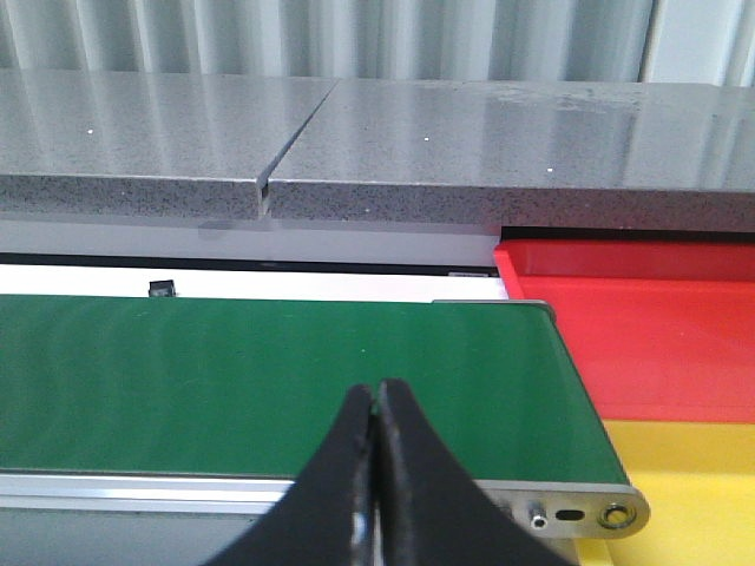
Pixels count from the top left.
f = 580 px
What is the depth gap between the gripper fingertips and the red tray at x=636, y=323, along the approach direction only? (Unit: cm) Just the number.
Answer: 34.2
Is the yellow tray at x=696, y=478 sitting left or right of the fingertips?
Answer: right
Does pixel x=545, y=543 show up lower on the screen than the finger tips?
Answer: yep
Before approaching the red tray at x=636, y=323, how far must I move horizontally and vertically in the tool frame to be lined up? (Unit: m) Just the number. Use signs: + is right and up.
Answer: +0.212, -0.141
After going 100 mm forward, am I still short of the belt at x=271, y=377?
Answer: yep
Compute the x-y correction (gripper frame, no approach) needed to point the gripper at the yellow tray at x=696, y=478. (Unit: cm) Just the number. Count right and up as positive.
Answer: +17.9, -15.6
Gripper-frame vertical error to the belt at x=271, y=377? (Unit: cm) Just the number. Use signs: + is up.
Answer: -9.1
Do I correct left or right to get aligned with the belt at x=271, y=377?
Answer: left
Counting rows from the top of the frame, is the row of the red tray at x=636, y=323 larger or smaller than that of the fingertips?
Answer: smaller
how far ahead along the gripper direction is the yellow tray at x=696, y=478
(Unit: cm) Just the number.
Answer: 17.3
